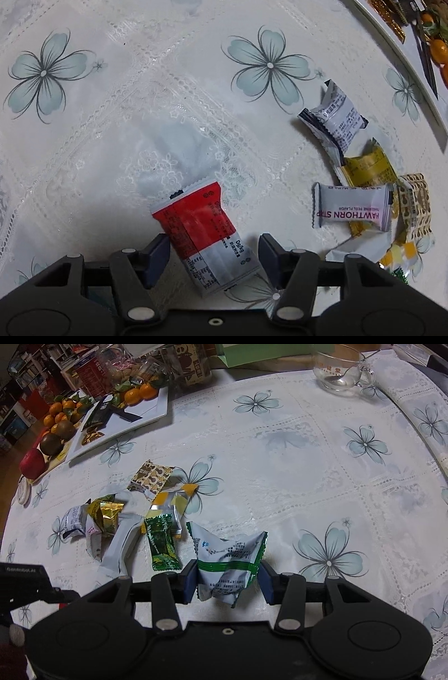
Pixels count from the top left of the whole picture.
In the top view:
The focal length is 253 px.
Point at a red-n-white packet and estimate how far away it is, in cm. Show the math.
Position in the image: (203, 234)
Edge pixels: (182, 193), (232, 285)
Size in pixels = √((232 - 182)² + (285 - 193)²) = 105 px
Physical size ≈ 6.9 cm
Depth = focal length × physical size / size in pixels = 253 × 6.9 / 105 = 16.6 cm
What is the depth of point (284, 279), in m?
0.107
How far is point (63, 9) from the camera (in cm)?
15.5
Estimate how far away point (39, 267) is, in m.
0.147
